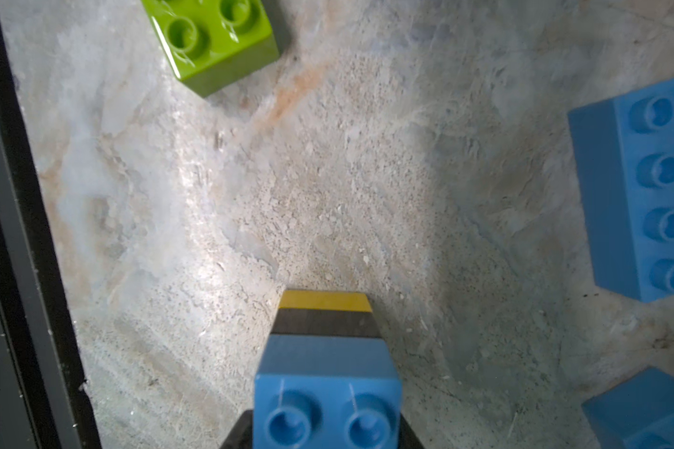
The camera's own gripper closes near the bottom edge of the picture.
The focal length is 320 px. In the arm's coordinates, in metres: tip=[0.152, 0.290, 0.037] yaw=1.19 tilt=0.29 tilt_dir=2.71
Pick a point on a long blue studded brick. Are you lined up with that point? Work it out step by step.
Long blue studded brick: pixel (654, 148)
Where the gripper would land: (315, 425)
Gap right in the picture ≈ 0.100 m
Gap up in the picture ≈ 0.076 m
Picture right, in the arm's axes = (cos(yaw), sin(yaw)) = (cos(1.19), sin(1.19)) = (0.372, 0.928)
Picture up, in the arm's axes = (-sin(yaw), cos(yaw)) = (-0.928, 0.372)
Move = gap right × picture right + gap up × picture up = 0.100 × (0.372, 0.928) + 0.076 × (-0.928, 0.372) = (-0.033, 0.121) m
New position = tip + move = (0.152, 0.290) + (-0.033, 0.121) = (0.119, 0.411) m
Length of the move = √((-0.033)² + 0.121²) = 0.125 m
Lined up (within 0.02 m)? 0.125 ≥ 0.02, so no
